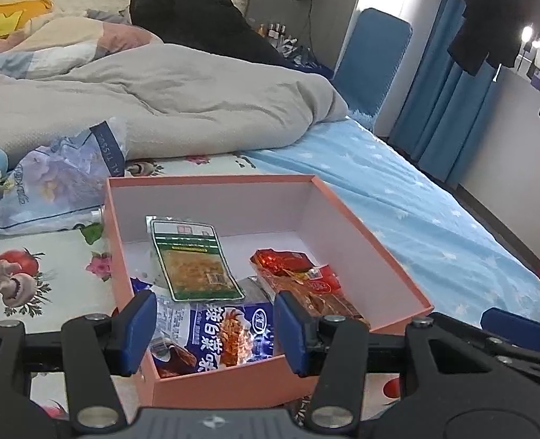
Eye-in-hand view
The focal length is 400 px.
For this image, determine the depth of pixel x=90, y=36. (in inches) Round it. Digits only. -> 38
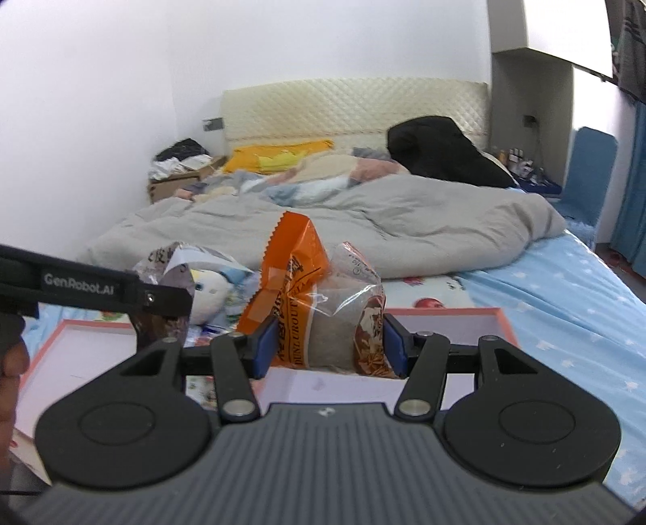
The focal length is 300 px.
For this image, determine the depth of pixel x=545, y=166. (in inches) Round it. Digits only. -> 62
